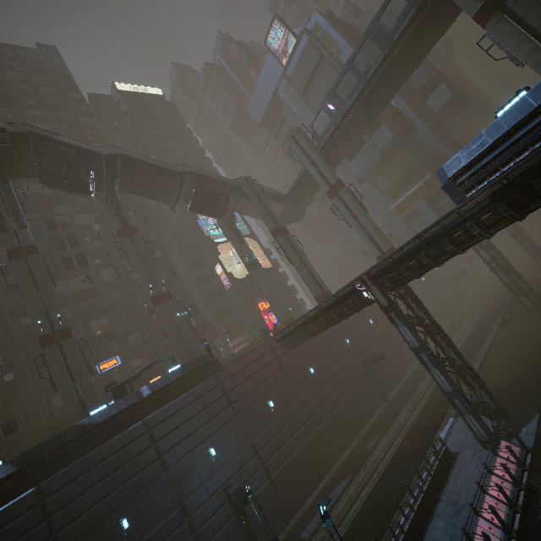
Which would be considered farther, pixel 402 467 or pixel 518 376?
pixel 518 376

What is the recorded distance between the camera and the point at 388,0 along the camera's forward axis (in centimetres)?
2277

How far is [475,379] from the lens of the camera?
1714 cm

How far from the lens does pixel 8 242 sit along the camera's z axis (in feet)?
81.8

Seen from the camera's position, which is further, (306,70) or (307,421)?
(306,70)

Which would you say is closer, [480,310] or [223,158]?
[480,310]

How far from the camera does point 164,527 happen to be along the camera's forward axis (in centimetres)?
1697

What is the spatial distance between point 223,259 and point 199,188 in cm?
1295

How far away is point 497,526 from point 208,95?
92.4 m

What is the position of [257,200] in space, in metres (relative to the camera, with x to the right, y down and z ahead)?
(-1.55, -8.27, 32.09)

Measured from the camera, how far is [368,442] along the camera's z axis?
78.2ft

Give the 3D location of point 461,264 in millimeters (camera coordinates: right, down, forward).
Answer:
(39217, -1299, 55406)

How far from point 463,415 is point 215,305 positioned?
32.0 m

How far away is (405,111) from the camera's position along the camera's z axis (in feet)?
114

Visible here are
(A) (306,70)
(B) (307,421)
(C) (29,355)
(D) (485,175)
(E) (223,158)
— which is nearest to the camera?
(D) (485,175)

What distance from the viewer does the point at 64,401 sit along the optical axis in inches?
834

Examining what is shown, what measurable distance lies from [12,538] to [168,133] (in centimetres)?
5501

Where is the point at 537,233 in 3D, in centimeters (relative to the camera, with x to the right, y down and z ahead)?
(5306, -732, 5381)

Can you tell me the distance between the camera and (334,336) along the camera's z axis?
3081cm

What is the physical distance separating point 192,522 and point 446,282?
1977 inches

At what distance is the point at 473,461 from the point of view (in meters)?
15.3

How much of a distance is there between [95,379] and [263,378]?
18.2 m

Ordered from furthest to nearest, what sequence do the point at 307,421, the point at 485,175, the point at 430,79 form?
the point at 430,79
the point at 307,421
the point at 485,175
